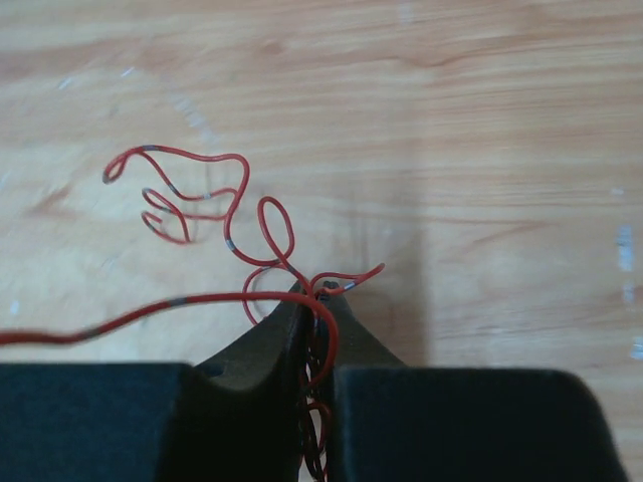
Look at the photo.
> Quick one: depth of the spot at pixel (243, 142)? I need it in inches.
6.6 inches from the camera.
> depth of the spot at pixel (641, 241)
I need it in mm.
Close to 135 millimeters.
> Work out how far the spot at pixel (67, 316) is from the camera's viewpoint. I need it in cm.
17.3 centimeters from the camera.
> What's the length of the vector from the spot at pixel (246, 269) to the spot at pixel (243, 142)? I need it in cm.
Close to 4.9 centimeters.
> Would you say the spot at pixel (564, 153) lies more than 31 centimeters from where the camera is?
no
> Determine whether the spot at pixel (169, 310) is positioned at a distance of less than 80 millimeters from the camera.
no
